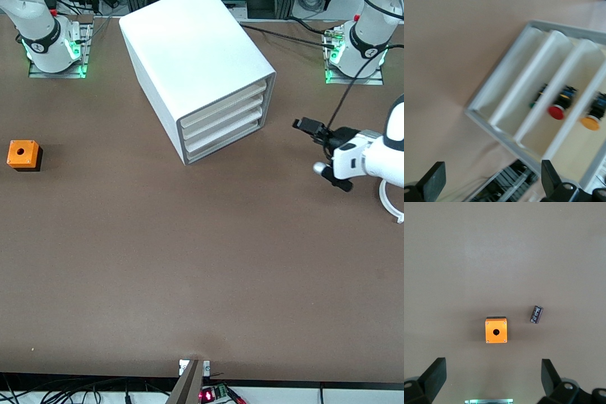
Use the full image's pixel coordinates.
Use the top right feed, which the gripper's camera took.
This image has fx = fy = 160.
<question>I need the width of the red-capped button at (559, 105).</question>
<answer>3.2 cm</answer>
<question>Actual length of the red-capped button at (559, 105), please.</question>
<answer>7.7 cm</answer>
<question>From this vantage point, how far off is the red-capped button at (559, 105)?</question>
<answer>34.6 cm</answer>
